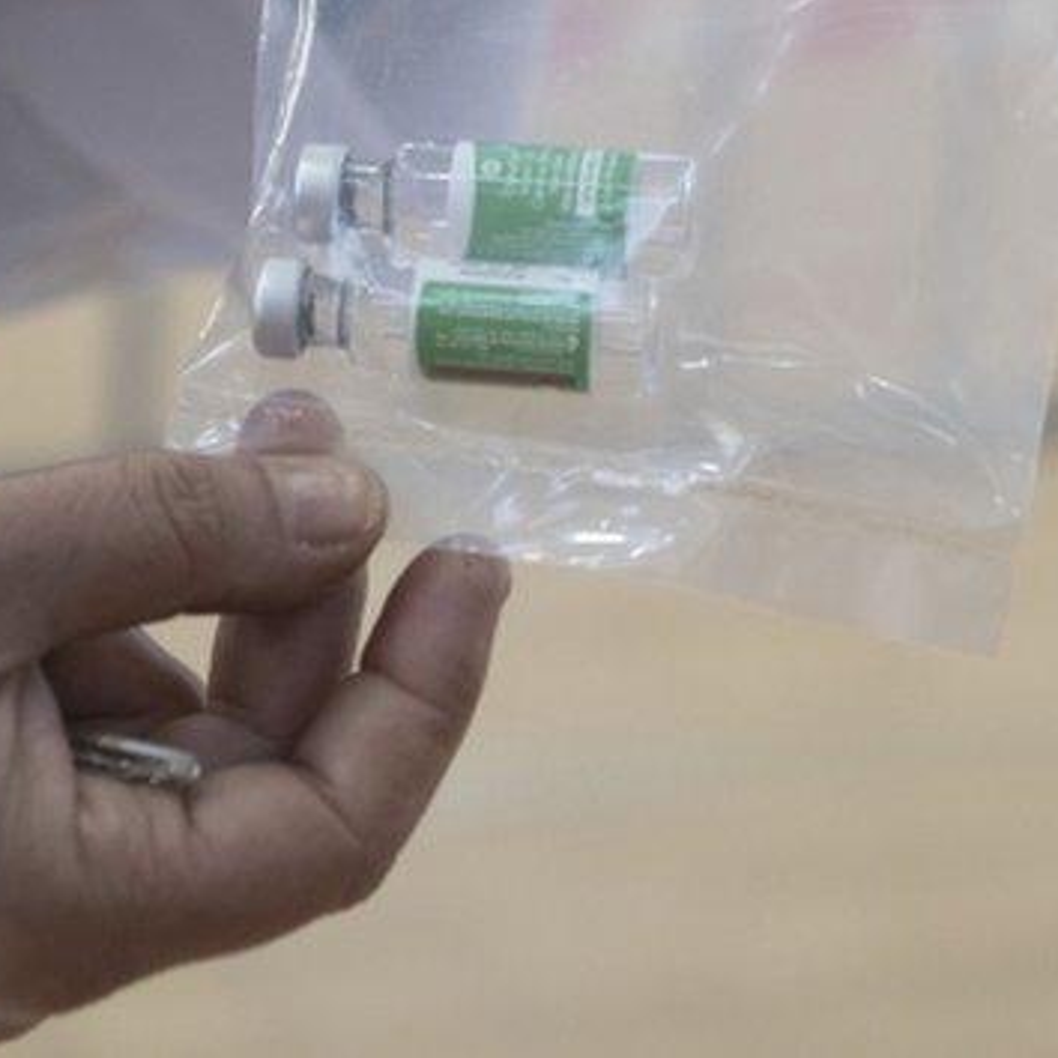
Operator: Please tell me the depth of pixel (x=703, y=127) as seen from the camera. Measure in mm. Reply in plain English.
Robot: Maybe 645 millimetres.
Operator: Tell me if the vaccine vial at (x=467, y=327) is nearer to the camera than 300 millimetres.
Robot: no
Operator: Find the real distance, not the image one, between the vaccine vial at (x=467, y=327) and pixel (x=512, y=509). Measure in mm. Reply in plain English.
Robot: Roughly 26 millimetres.
Operator: Report the point-to-point distance between pixel (x=401, y=115) and pixel (x=703, y=127). Measure in mm. Reply in plain English.
Robot: Somewhere around 40 millimetres.
Operator: How far does pixel (x=512, y=509) lie from the point of view of this shot? Measure in mm. Reply in plain English.
Robot: Its depth is about 614 millimetres.
Operator: distance camera pixel (x=933, y=309)
Measure in mm. Reply in plain English.
Robot: Its depth is about 631 millimetres.
Operator: Estimate the camera's range to pixel (x=401, y=115). Measure in mm. Reply in plain English.
Robot: The camera is 645 millimetres from pixel (x=401, y=115).
